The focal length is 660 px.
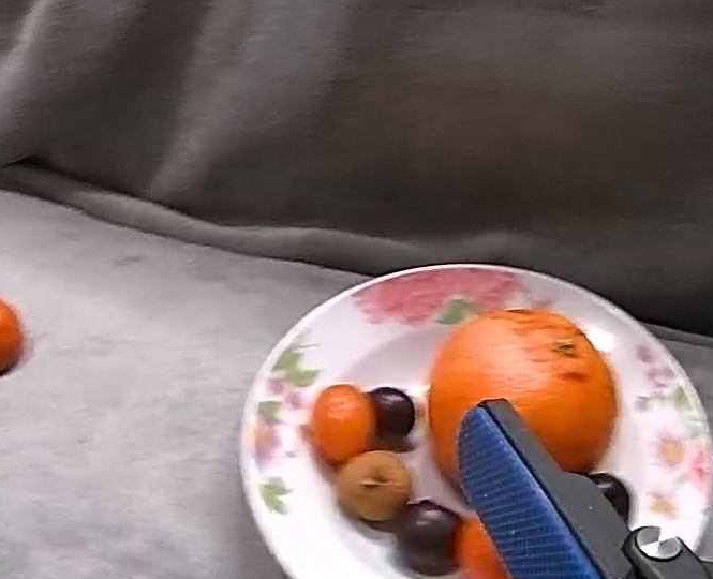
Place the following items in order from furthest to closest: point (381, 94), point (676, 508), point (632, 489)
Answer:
1. point (381, 94)
2. point (632, 489)
3. point (676, 508)

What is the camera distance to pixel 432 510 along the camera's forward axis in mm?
217

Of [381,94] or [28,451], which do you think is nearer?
[28,451]

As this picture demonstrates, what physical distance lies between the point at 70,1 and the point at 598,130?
0.849 feet

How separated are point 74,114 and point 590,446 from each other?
30.9 cm

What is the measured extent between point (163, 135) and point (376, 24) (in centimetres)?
14.8

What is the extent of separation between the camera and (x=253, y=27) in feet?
0.93

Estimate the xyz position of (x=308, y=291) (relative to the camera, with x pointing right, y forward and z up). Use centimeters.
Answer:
(-2.4, 32.7, -0.1)

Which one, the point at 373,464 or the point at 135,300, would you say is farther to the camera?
the point at 135,300

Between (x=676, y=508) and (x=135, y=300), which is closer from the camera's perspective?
(x=676, y=508)

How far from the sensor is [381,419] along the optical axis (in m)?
0.25

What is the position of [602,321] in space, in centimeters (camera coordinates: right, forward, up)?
(10.9, 27.9, -1.6)

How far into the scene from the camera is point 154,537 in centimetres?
22.3

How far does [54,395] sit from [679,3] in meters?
0.31

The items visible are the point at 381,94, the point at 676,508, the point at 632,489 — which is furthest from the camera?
the point at 381,94

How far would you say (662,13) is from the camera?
229 mm

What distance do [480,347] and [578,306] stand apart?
0.08 metres

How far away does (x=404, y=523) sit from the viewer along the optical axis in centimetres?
21.6

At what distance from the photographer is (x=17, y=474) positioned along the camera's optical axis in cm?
23.6

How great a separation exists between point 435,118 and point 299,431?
14.5 centimetres

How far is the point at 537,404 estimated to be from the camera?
209 mm

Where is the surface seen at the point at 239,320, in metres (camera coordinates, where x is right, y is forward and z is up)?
(-0.055, 0.310, -0.015)

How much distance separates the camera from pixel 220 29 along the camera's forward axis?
29.2cm
